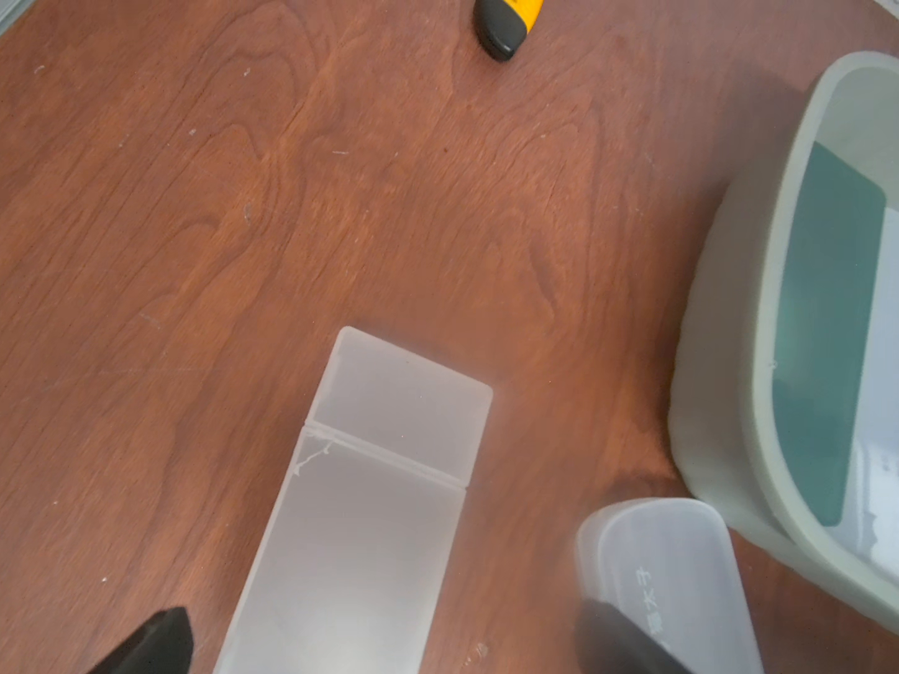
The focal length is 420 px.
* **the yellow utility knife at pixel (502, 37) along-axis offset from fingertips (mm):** 228
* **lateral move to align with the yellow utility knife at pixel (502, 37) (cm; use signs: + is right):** +6.4
